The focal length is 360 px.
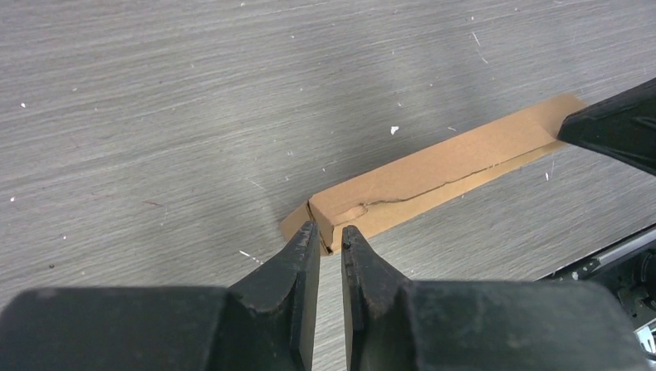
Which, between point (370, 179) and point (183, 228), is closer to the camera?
point (370, 179)

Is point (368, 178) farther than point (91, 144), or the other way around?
point (91, 144)

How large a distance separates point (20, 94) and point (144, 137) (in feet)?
0.31

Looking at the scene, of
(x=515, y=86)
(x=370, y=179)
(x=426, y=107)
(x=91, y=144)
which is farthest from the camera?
(x=515, y=86)

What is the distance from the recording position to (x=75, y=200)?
0.28 metres

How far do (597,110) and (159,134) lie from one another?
1.004ft

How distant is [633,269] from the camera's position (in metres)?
0.38

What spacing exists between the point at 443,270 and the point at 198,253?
223 mm

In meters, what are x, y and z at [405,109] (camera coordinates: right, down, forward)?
(0.078, -0.075, 0.358)

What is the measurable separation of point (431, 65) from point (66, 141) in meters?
0.34

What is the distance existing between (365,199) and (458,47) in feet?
0.94

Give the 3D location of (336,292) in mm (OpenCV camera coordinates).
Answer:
(8, 93, 312)

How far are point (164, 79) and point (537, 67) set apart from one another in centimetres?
39.8

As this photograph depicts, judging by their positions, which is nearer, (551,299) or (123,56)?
(551,299)

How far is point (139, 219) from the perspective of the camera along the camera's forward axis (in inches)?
11.18

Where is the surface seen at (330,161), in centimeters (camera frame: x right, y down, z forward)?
(0.3, -2.2, 33.0)

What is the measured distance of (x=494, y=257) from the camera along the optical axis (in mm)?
355

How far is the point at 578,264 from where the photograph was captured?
0.38 metres

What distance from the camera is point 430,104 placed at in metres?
0.37

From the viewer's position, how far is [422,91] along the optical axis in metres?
0.37

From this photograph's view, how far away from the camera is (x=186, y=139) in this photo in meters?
0.30

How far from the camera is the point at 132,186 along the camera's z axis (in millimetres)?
287

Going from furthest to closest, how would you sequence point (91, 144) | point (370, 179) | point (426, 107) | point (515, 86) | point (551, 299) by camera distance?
1. point (515, 86)
2. point (426, 107)
3. point (91, 144)
4. point (370, 179)
5. point (551, 299)
